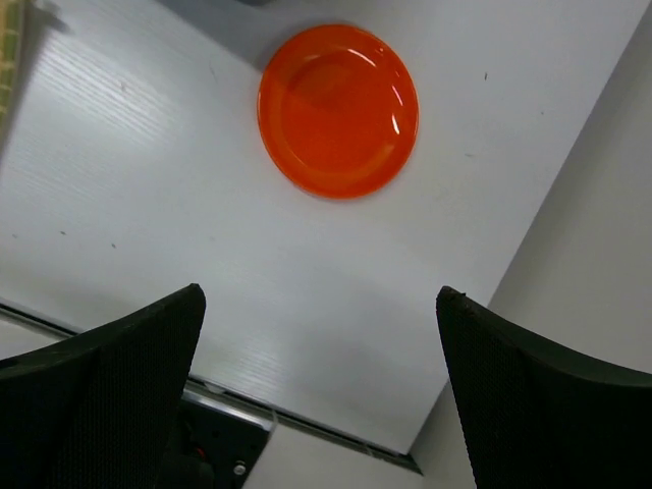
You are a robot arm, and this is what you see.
The orange plate at (338, 106) — how far ahead of the fingertips along the approach axis? Roughly is fine.

25 cm

